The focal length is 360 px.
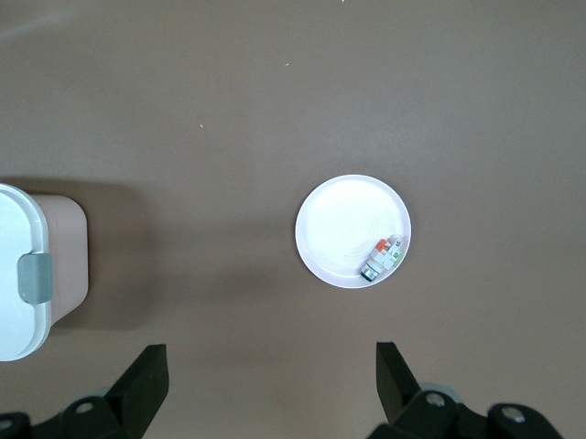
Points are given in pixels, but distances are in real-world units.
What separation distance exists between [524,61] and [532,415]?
61.2 cm

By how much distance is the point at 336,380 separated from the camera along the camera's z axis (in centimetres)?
61.6

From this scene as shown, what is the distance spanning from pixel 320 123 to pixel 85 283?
1.549 feet

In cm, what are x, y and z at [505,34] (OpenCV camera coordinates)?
(32.3, -28.7, 53.8)

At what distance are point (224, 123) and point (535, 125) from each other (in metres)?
0.492

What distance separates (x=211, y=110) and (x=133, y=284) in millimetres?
326

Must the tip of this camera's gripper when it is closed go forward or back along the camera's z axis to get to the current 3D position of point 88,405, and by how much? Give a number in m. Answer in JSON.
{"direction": "back", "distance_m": 0.060}

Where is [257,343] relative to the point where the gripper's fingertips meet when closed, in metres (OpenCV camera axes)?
(-0.054, 0.153, 0.449)

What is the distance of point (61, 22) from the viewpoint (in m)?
0.560

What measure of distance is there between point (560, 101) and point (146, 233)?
2.289 feet

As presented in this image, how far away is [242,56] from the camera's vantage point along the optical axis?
0.556m

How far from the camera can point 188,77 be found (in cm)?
56.3

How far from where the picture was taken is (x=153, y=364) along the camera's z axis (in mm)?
134

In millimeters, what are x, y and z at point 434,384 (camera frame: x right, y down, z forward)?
(240, 282, 606)

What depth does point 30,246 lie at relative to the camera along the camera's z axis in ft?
1.451

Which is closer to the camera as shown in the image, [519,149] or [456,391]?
[519,149]

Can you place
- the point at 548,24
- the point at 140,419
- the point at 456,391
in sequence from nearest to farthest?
the point at 140,419, the point at 548,24, the point at 456,391

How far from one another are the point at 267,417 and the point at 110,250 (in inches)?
15.90

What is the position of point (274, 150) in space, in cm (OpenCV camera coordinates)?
(-3.4, -11.4, 57.2)

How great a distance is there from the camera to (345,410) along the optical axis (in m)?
0.622

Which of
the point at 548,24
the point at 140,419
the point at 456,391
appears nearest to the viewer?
the point at 140,419

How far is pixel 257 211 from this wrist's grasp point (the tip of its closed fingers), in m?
0.431

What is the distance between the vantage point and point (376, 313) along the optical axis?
598 mm

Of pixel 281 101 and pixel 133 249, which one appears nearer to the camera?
pixel 281 101

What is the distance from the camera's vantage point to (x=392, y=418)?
0.117 metres

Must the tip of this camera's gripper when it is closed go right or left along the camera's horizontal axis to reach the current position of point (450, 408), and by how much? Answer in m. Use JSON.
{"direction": "right", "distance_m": 0.055}

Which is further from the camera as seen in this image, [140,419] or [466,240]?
[466,240]
